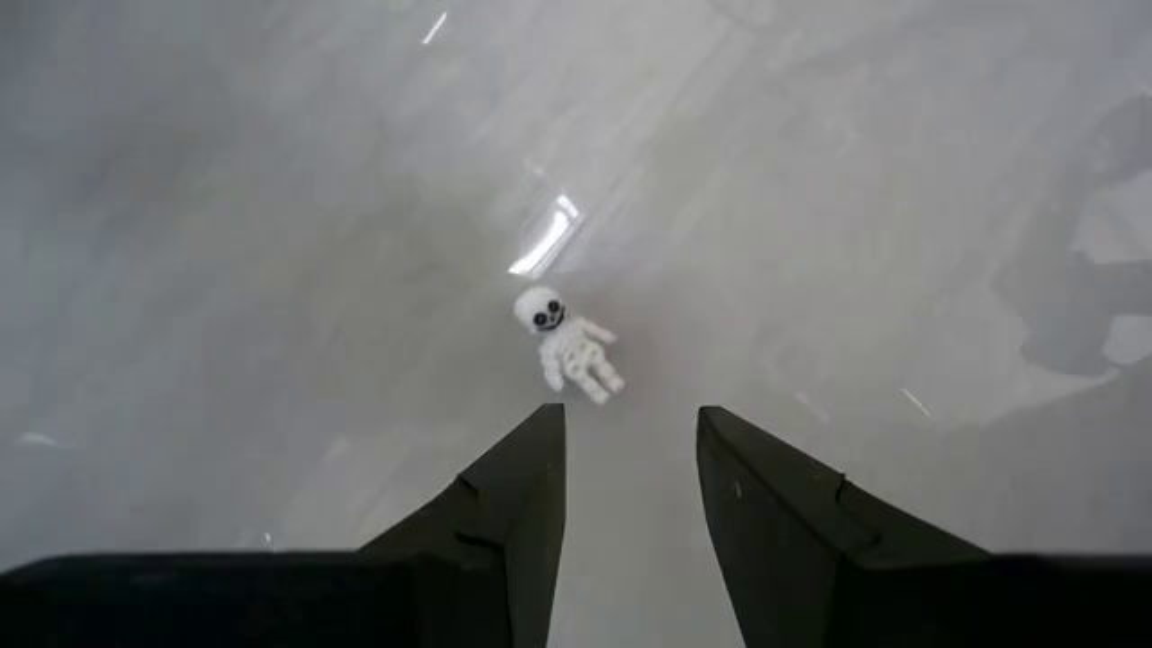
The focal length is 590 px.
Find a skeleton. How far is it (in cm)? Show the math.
Pixel: (567, 339)
Edge pixels: (544, 378), (588, 319)
Size in pixels = sqrt((588 - 544)**2 + (378 - 319)**2) = 74 px
Actual size ~ 2.0 cm
Depth = focal length * actual size / size in pixels = 590 * 2.0 / 74 = 15.9 cm
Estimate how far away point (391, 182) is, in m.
0.139
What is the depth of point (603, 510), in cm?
16.8
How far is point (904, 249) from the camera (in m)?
0.184
